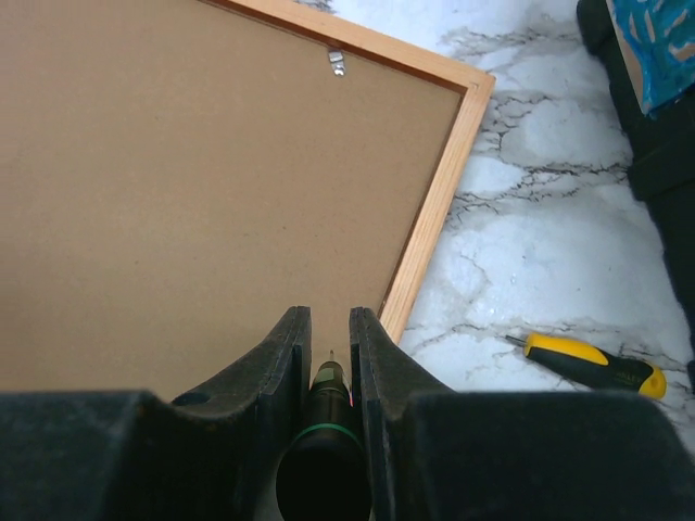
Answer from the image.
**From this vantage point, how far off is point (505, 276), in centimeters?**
Estimated at 25.1 centimeters.

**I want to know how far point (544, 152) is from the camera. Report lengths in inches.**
About 10.4 inches from the camera.

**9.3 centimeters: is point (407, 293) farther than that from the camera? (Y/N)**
Y

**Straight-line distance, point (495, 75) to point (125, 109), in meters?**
Around 0.232 meters.

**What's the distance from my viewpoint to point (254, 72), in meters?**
Point (254, 72) sits about 0.261 meters away.

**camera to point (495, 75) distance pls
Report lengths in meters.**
Depth: 0.273 meters.

